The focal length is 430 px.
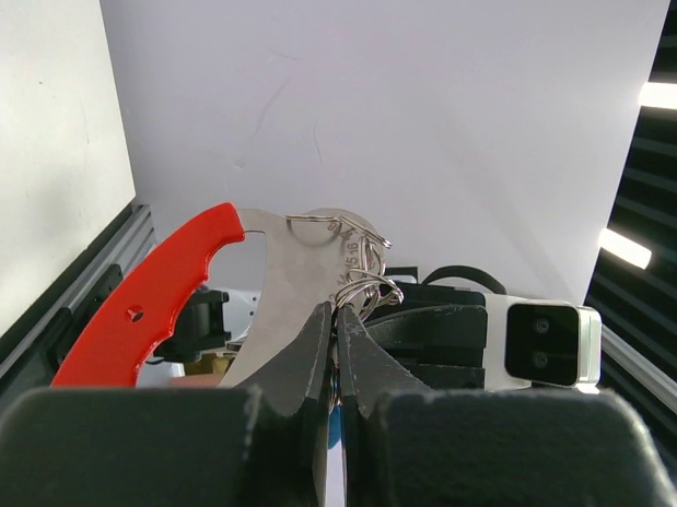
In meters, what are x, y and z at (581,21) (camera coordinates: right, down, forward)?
(0.401, -0.384, 0.708)

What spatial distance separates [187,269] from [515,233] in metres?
0.809

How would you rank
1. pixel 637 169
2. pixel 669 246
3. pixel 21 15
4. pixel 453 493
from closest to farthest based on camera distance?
pixel 453 493 → pixel 21 15 → pixel 669 246 → pixel 637 169

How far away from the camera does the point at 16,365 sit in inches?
14.21

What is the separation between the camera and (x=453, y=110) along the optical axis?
741 millimetres

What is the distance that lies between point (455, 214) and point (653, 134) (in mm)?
2144

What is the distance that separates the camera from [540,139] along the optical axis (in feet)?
2.566

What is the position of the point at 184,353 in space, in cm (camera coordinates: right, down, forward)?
(-17.0, 11.0, 47.0)

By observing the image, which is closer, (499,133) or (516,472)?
(516,472)

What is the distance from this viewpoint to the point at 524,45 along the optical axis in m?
0.710

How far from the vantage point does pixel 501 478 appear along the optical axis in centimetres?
3.0

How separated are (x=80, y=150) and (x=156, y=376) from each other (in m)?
0.414

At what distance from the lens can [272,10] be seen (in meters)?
0.654

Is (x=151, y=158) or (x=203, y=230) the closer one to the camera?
(x=203, y=230)

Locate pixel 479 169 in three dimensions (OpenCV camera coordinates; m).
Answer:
(0.260, -0.154, 0.792)

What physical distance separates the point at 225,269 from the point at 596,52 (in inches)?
29.92

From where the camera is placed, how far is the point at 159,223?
0.761 m

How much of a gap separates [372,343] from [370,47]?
2.222ft

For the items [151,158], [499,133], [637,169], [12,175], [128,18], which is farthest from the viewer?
[637,169]

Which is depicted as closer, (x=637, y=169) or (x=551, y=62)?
(x=551, y=62)

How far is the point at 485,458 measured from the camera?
31 mm

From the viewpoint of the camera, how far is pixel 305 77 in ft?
2.277
